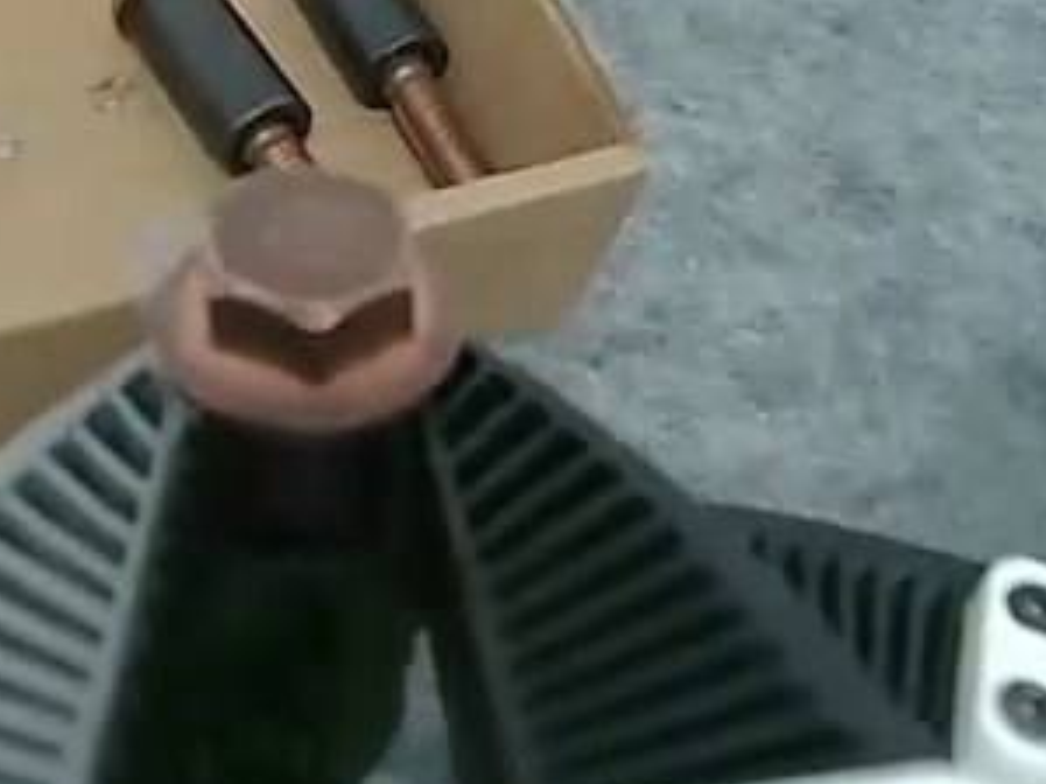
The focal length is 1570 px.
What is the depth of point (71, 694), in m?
0.087
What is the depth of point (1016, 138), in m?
0.308
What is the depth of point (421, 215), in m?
0.216
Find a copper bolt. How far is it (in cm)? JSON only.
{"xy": [295, 327], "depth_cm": 11.0}
